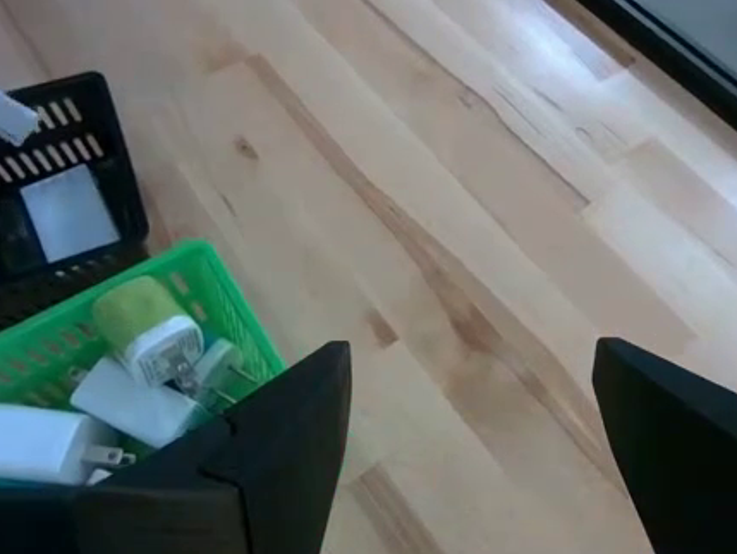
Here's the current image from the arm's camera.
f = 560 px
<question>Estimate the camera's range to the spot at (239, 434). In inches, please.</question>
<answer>2.8 inches.</answer>
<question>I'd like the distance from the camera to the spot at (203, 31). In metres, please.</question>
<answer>0.400 metres.</answer>
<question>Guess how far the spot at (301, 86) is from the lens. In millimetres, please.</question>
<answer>375 millimetres.</answer>
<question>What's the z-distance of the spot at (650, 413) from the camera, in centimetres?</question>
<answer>8.1 centimetres.</answer>
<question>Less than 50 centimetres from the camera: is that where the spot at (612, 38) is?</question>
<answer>Yes.</answer>
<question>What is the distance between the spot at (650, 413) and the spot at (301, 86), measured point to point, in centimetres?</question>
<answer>33.9 centimetres.</answer>
